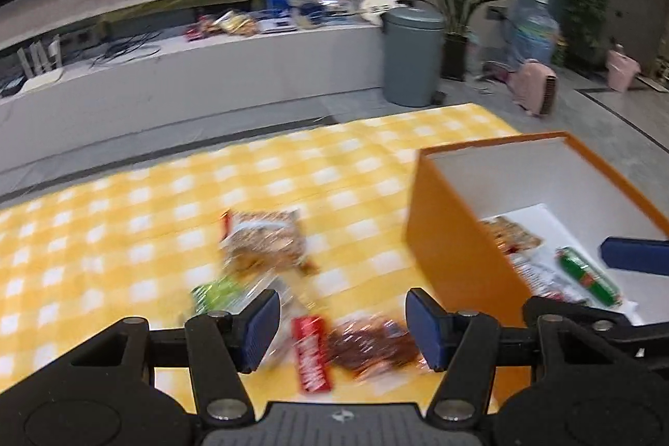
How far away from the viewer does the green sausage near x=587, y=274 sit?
338 mm
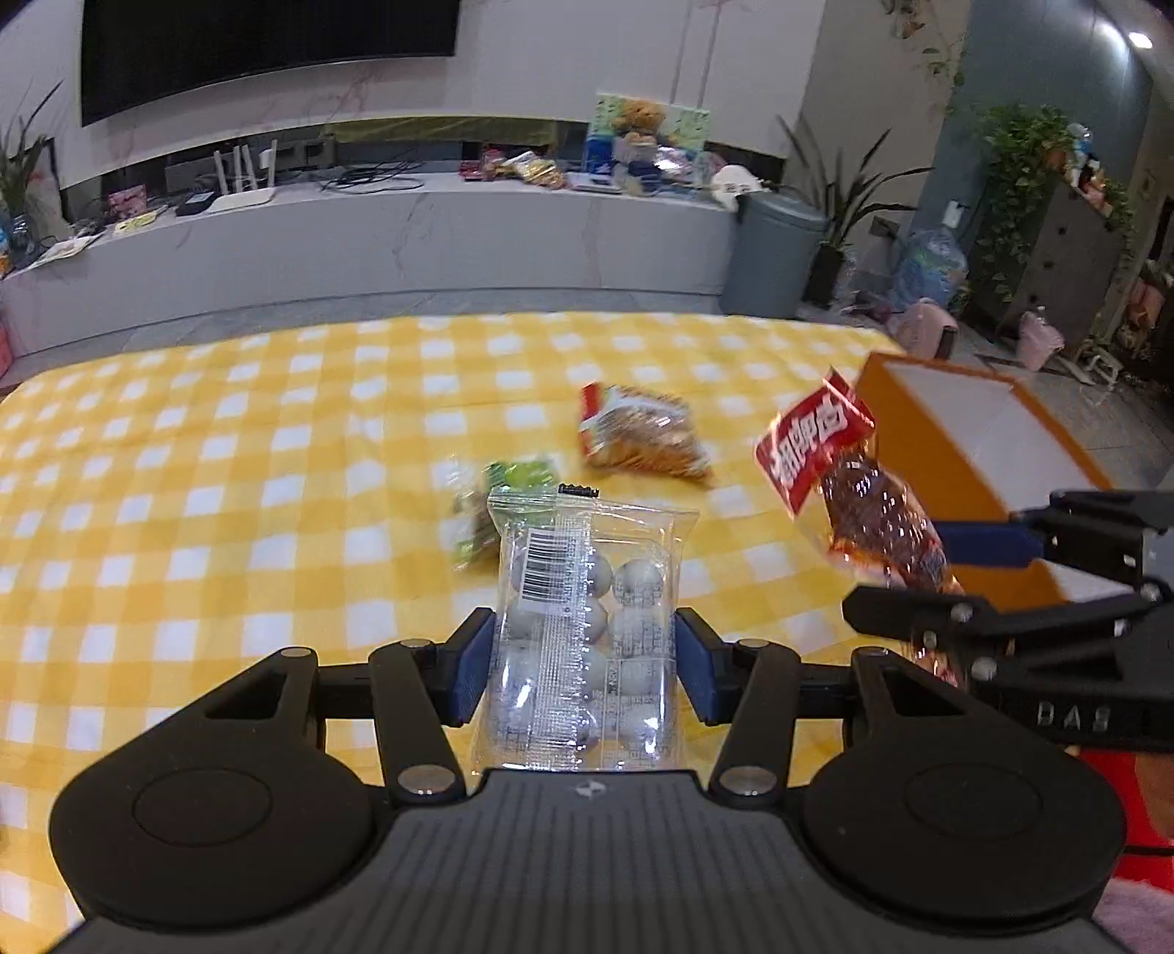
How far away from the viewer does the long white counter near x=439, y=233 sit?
1336 mm
